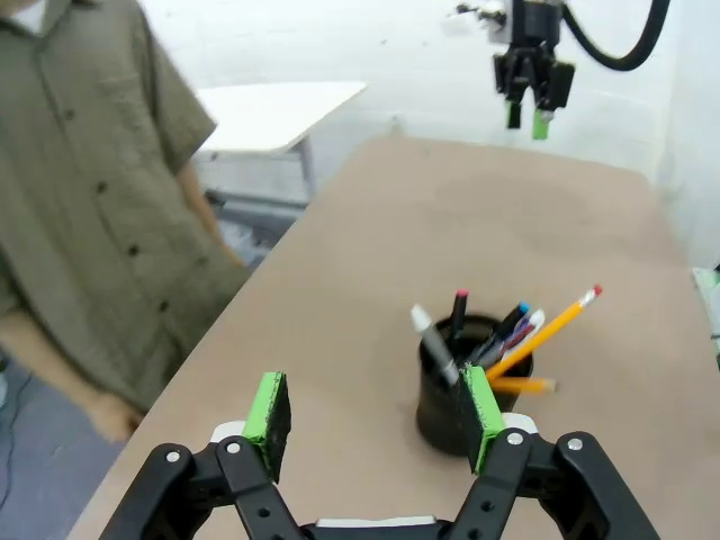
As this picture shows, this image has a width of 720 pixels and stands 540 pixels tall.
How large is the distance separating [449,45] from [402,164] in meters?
1.078

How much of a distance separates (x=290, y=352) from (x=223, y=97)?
1.203 m

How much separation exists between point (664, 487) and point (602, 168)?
61.7cm

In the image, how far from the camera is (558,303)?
0.429 meters

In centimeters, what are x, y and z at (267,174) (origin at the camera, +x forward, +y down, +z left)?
(232.1, -59.6, 54.6)

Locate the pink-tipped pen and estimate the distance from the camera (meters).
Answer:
(459, 309), 0.295 meters

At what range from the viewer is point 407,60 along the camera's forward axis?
1553 mm

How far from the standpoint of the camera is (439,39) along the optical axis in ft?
4.732

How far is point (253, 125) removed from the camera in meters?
0.983

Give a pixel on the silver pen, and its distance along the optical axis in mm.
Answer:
(433,342), 288 mm

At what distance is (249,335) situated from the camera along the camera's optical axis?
433 mm

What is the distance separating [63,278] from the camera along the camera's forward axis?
419 millimetres

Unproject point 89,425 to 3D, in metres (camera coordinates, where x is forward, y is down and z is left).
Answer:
(1.269, 0.586, 1.054)

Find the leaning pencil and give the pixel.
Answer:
[550,333]

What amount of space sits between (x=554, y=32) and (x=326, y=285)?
41.0 centimetres

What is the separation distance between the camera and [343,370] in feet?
1.279

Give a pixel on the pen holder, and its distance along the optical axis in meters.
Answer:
[435, 395], 0.264 meters

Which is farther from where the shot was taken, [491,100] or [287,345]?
[491,100]

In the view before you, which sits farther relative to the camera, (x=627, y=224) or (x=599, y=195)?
(x=599, y=195)

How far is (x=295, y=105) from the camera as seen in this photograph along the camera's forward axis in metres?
1.098

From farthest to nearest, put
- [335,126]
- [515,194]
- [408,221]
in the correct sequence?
[335,126]
[515,194]
[408,221]
